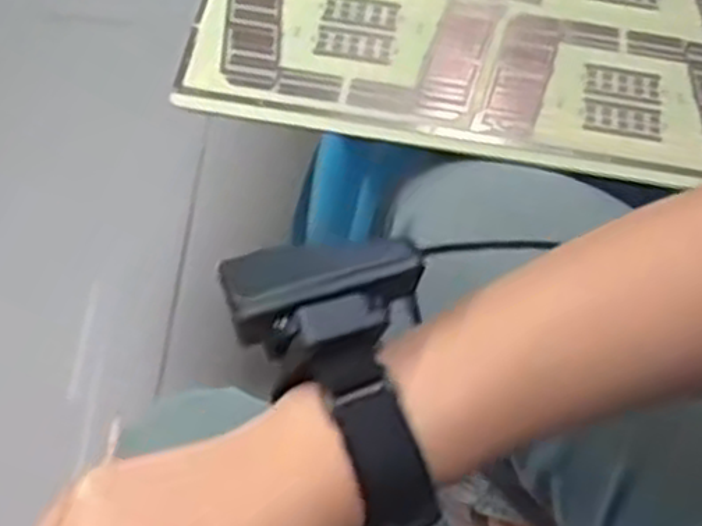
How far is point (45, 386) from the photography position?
1903 millimetres

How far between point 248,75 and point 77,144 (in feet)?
4.227

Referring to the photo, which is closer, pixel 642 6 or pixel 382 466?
pixel 382 466

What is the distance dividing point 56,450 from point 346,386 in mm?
1689

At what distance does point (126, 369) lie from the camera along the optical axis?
193.5 cm

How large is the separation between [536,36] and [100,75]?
125.9 centimetres

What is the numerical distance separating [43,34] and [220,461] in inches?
57.02

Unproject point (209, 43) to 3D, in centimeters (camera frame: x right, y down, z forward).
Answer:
(-8.1, -12.7, 56.9)

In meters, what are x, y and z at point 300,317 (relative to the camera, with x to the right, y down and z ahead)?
(-0.017, 0.018, 0.344)

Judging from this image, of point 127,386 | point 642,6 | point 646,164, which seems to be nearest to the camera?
point 646,164

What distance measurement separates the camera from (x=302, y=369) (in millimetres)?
353

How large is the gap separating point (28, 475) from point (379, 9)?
1.551m

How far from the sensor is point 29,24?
1625 millimetres

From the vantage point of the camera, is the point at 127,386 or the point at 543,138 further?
the point at 127,386

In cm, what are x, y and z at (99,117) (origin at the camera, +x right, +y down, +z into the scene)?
(-43.9, -25.8, 175.1)

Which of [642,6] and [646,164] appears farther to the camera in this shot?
[642,6]

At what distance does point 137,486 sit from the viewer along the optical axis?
0.336 meters

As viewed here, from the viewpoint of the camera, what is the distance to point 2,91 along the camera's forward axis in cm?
168.7

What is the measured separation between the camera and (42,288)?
1859mm

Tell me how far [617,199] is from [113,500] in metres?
0.331

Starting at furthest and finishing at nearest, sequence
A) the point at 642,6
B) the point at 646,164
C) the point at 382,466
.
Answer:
the point at 642,6 > the point at 646,164 > the point at 382,466

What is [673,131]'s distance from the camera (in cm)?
55.9

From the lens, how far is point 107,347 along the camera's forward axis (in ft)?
6.303
